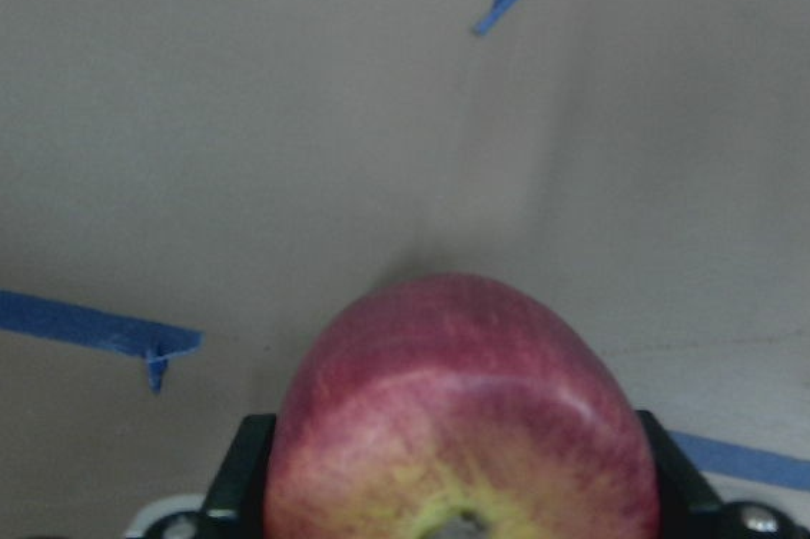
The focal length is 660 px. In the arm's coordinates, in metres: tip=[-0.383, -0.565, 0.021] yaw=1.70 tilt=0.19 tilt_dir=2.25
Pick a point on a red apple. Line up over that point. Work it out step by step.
Red apple: at (451, 413)
Going straight down, the gripper lands at: (444, 436)
Offset right in the picture ≈ -0.008 m
Offset up in the picture ≈ 0.020 m
Picture right, in the arm's axes = (cos(yaw), sin(yaw)) = (cos(1.70), sin(1.70)) = (-0.129, 0.992)
Picture up, in the arm's axes = (-sin(yaw), cos(yaw)) = (-0.992, -0.129)
Move = offset right × picture right + offset up × picture up = -0.008 × (-0.129, 0.992) + 0.020 × (-0.992, -0.129) = (-0.019, -0.011) m
Target = tip + move = (-0.383, -0.565) + (-0.019, -0.011) = (-0.402, -0.576) m
Length of the move = √((-0.019)² + (-0.011)²) = 0.022 m
Lined up before the move (within 0.02 m)? 0.022 ≥ 0.02, so no
